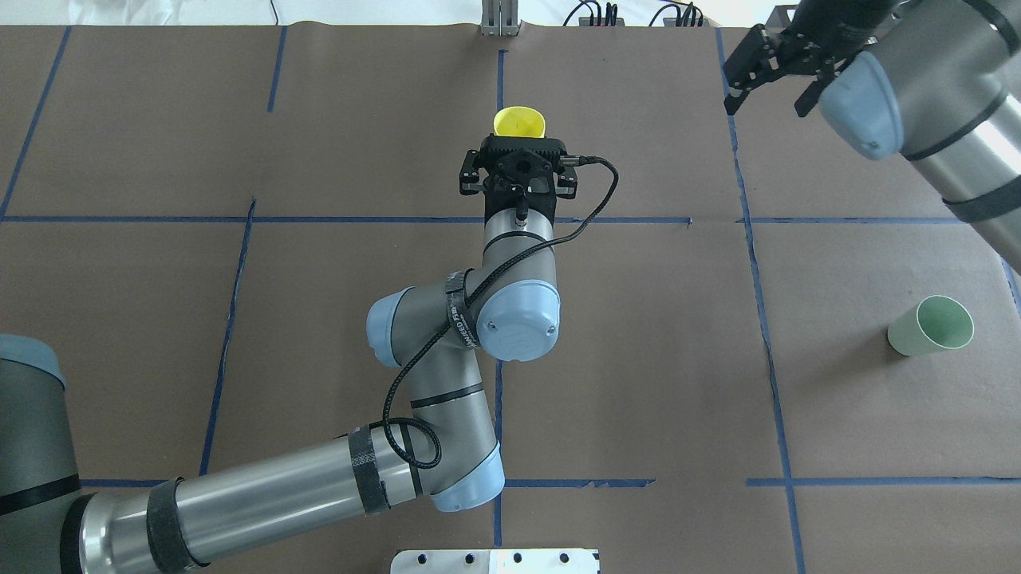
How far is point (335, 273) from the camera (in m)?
0.862
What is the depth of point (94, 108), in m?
0.972
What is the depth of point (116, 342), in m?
0.820
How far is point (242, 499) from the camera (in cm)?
48.1
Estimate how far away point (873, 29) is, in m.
0.514
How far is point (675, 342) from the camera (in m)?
0.829
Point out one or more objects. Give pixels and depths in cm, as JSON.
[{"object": "orange black power strip", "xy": [586, 14], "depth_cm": 114.1}, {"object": "aluminium frame post", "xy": [498, 17], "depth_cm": 99.1}]
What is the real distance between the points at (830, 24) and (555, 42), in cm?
59.8
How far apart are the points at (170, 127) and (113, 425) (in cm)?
50.0
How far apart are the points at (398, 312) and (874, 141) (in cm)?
43.0
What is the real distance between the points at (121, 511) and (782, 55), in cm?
73.8
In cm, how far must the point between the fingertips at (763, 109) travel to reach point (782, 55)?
9.4
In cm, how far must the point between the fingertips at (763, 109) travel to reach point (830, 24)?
14.3
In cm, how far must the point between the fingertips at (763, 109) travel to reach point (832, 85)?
21.5
